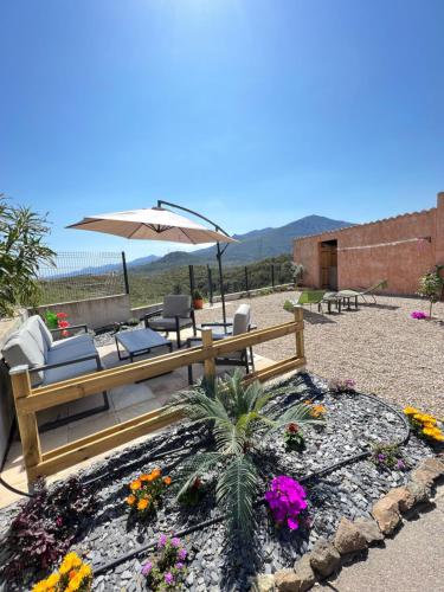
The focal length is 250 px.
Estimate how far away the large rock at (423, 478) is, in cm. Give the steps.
Edges: (411, 474), (439, 477)
Actual span: about 21.1 cm
Span in the image = sqrt((439 - 411)^2 + (477 - 474)^2) = 28 px
Depth = focal length * actual span / span in the image = 250 * 21.1 / 28 = 188.4 cm
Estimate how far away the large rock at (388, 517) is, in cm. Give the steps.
Edges: (378, 499), (396, 530)
Actual span: about 23.0 cm
Span in the image = sqrt((396 - 378)^2 + (530 - 499)^2) = 36 px
Depth = focal length * actual span / span in the image = 250 * 23.0 / 36 = 159.7 cm
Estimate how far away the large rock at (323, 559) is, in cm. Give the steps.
Edges: (324, 539), (324, 579)
Actual span: about 22.3 cm
Span in the image = 579 - 539 = 40 px
Depth = focal length * actual span / span in the image = 250 * 22.3 / 40 = 139.4 cm
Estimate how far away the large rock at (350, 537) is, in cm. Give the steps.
Edges: (345, 518), (345, 555)
Actual span: about 21.9 cm
Span in the image = 555 - 518 = 37 px
Depth = focal length * actual span / span in the image = 250 * 21.9 / 37 = 148.0 cm
